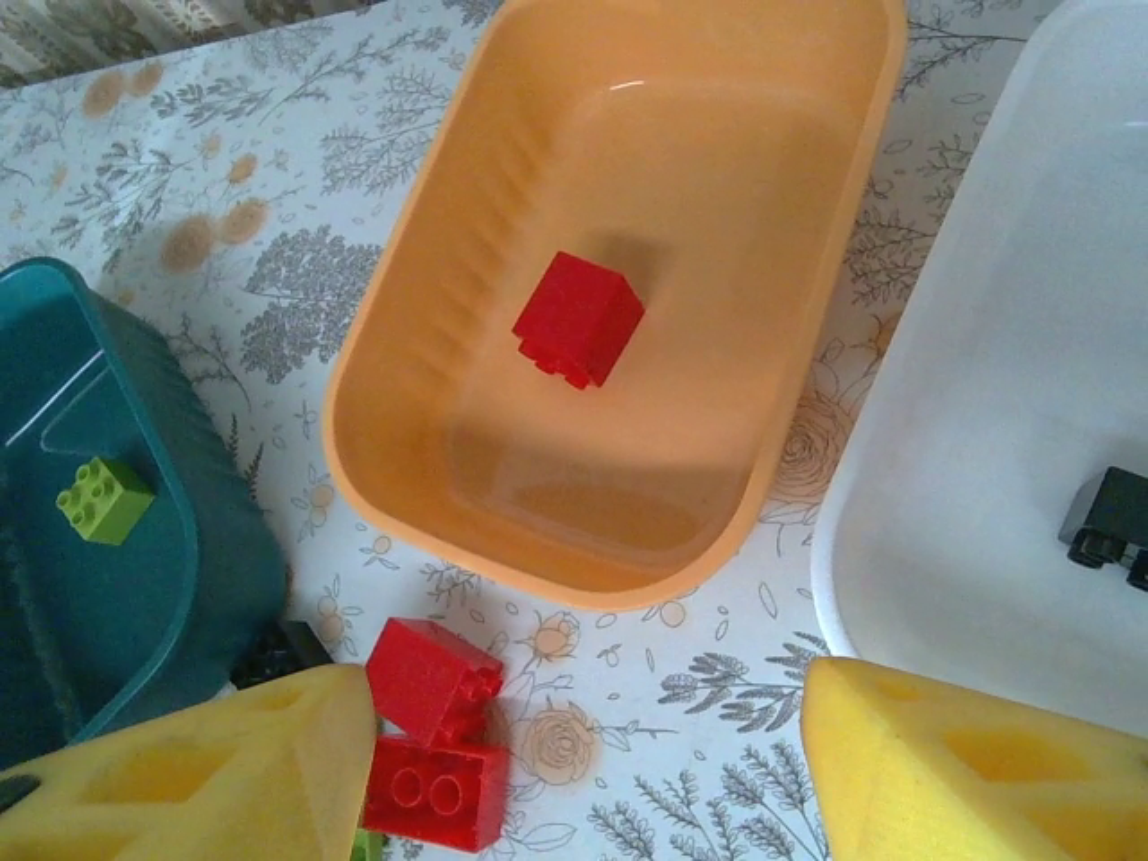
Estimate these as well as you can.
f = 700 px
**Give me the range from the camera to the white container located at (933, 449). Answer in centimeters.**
around 24.2 centimetres

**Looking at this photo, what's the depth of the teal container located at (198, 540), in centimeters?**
around 26.0 centimetres

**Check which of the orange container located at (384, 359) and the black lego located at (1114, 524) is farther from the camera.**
the orange container

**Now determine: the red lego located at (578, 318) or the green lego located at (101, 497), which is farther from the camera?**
the green lego

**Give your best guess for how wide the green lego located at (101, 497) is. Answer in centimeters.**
around 3.5 centimetres

